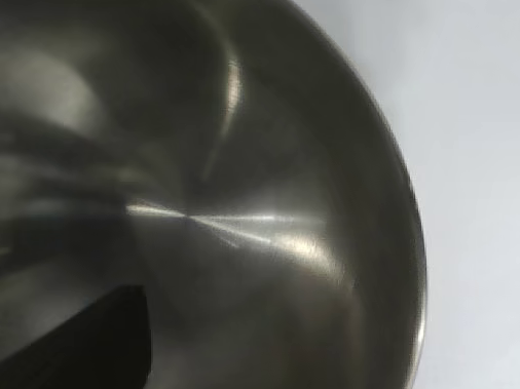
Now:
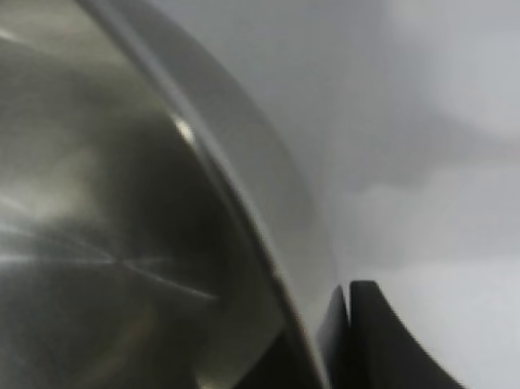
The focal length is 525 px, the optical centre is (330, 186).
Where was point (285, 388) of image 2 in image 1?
on the gripper
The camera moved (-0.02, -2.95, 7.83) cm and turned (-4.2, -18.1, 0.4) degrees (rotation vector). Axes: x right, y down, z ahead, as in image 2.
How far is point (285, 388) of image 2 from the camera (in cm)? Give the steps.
In image 1: it moves with the camera, so can't triangulate
Estimated depth ≈ 7.7 cm
